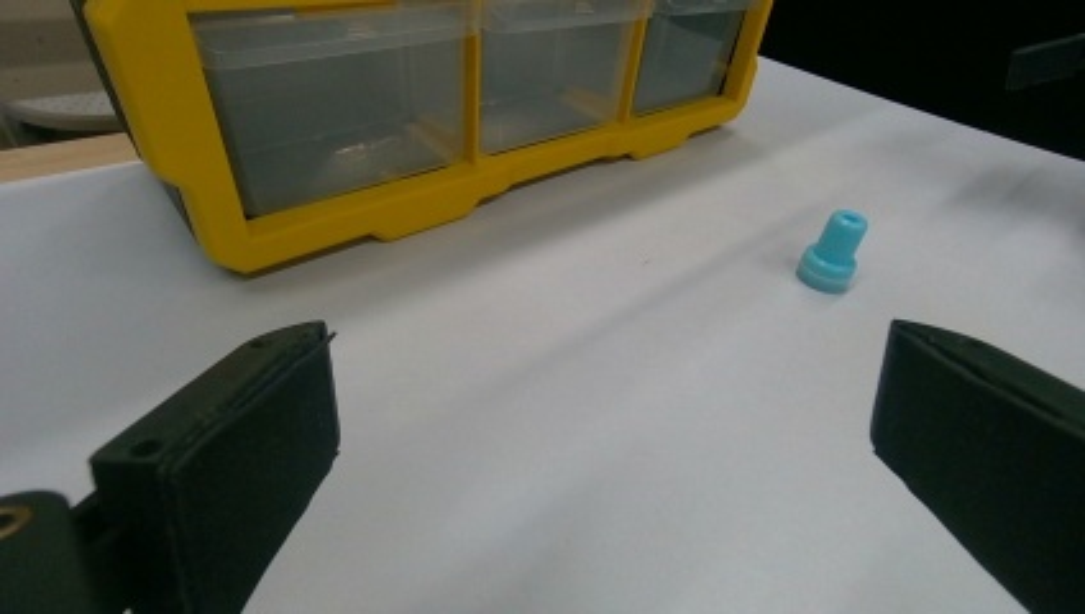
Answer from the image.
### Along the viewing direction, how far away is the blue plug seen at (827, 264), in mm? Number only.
278

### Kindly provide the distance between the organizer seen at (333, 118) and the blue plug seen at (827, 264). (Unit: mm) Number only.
245

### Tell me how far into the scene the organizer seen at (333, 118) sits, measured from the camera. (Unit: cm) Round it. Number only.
24

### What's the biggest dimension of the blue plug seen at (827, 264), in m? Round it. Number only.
0.04

